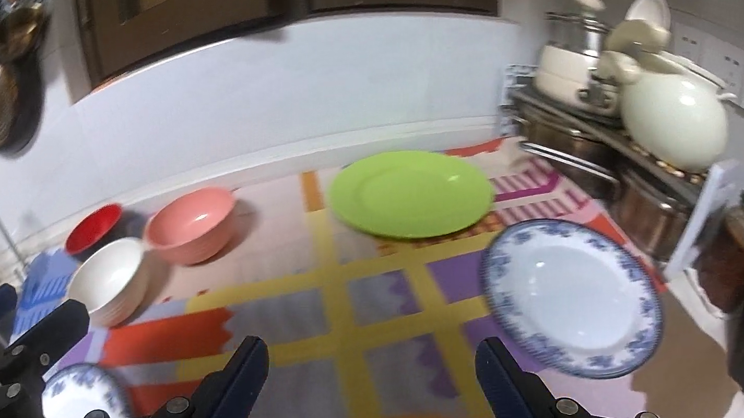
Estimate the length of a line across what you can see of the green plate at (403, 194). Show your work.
Real size ≈ 21.2 cm
Edges: (330, 194), (493, 194)
Size in pixels = 493 - 330 = 163 px
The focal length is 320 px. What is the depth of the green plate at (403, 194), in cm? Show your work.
Depth = focal length * real size / size in pixels = 320 * 21.2 / 163 = 41.6 cm
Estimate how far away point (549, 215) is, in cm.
38.5
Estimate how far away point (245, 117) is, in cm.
41.9
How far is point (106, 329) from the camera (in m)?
0.279
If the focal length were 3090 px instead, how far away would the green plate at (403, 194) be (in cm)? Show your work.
Depth = focal length * real size / size in pixels = 3090 * 21.2 / 163 = 401.9 cm
